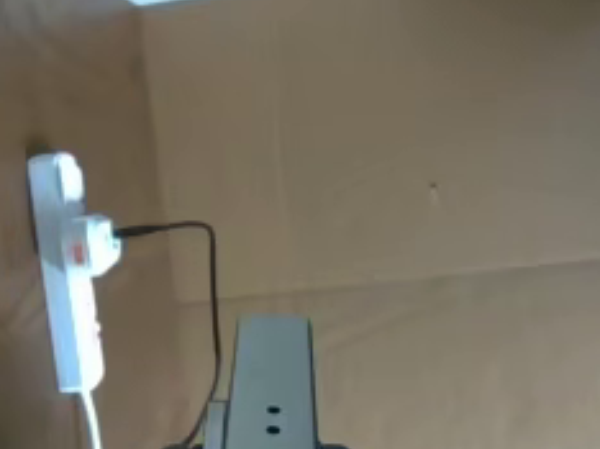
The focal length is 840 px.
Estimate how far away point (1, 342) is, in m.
0.625
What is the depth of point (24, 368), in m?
0.661
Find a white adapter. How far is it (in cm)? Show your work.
Pixel: (78, 242)
Edges: (64, 154), (99, 382)
Size in the image = √((99 − 64)² + (382 − 154)²) = 231 px
Actual size ≈ 20.5 cm
Depth = focal length × actual size / size in the image = 840 × 20.5 / 231 = 74.5 cm
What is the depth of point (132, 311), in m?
0.942
